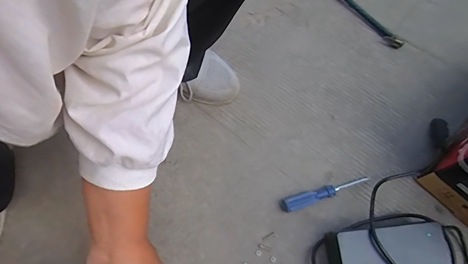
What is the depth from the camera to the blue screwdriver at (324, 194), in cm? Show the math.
Opposite edges: (280, 207), (369, 179)
True span across the line of sight ≈ 15.1 cm
Apparent span = √((369 - 280)² + (207 - 179)²) = 93 px
Focal length ≈ 320 px
Distance = focal length · true span / apparent span = 320 · 15.1 / 93 = 52.0 cm
